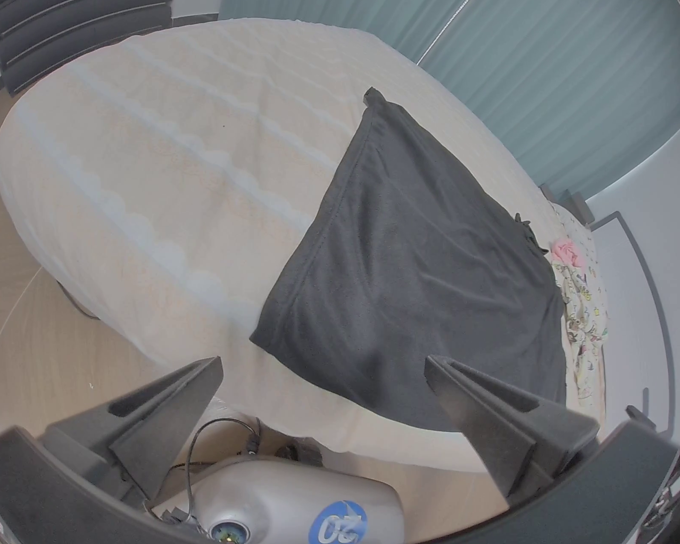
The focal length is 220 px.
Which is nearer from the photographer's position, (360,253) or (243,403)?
(243,403)

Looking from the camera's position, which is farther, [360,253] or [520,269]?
[520,269]

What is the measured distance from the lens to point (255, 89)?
0.190m

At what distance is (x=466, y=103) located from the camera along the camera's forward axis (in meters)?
1.129

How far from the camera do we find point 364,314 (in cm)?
14.8

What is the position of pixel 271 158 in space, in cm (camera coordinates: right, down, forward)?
(-5.7, -9.5, 16.6)

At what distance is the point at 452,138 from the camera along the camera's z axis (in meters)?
0.439

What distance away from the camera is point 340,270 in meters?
0.150

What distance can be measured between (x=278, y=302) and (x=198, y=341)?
51mm

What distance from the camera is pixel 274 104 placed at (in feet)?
0.641

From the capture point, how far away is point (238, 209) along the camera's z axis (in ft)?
0.450

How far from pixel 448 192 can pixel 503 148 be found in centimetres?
109.9

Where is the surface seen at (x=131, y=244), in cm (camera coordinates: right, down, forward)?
(-12.1, -1.4, 9.7)

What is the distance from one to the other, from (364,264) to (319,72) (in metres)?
0.348

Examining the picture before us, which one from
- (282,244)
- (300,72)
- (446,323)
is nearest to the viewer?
(282,244)

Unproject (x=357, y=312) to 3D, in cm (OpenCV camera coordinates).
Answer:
(1.2, 2.7, 14.6)

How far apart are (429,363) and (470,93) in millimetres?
1748

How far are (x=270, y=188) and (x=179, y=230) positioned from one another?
74 mm

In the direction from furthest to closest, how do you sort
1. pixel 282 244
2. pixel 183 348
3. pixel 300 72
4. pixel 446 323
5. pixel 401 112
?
1. pixel 401 112
2. pixel 300 72
3. pixel 446 323
4. pixel 282 244
5. pixel 183 348

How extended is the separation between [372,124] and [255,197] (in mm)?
189

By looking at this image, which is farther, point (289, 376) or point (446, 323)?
point (446, 323)

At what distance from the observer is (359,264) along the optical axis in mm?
159

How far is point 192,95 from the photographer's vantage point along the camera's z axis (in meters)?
0.148
